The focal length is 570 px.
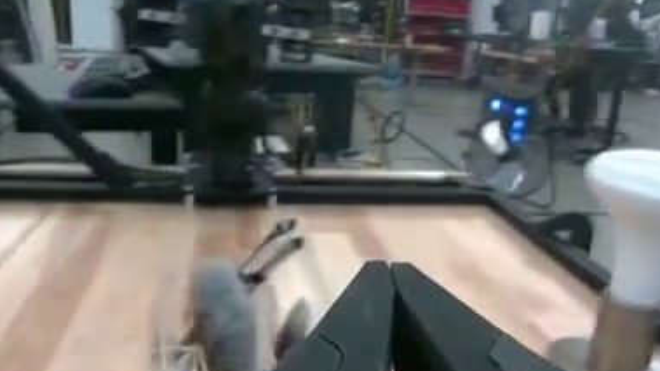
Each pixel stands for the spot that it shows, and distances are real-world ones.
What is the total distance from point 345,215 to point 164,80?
0.632m

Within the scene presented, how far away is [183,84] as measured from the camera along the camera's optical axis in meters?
1.113

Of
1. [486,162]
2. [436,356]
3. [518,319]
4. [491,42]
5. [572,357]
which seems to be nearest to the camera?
[436,356]

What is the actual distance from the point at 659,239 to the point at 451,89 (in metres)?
4.817

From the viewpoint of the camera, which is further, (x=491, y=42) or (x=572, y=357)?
(x=491, y=42)

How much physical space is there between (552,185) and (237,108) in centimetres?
336.7

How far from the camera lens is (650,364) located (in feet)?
1.358

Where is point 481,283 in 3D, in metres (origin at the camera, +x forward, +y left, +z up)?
(0.570, -0.153, -0.098)

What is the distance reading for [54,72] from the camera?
130.9 cm

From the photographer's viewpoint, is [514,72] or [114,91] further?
[514,72]

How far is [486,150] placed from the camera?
11.911 ft

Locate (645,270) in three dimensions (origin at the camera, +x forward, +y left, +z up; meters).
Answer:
(0.368, -0.207, -0.056)

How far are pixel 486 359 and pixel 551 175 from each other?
3.754m

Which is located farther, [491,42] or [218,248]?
[491,42]

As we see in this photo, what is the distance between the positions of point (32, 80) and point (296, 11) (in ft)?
2.862

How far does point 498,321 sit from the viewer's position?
500 millimetres

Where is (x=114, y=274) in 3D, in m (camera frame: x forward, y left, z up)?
(0.539, 0.206, -0.085)

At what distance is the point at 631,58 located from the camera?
4.476 m

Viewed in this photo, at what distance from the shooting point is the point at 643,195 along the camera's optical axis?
0.333 metres

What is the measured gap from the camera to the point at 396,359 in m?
0.091

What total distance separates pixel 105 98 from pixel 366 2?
13.589ft

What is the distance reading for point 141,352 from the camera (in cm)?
42.3

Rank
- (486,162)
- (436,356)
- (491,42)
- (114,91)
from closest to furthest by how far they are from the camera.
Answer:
1. (436,356)
2. (114,91)
3. (486,162)
4. (491,42)
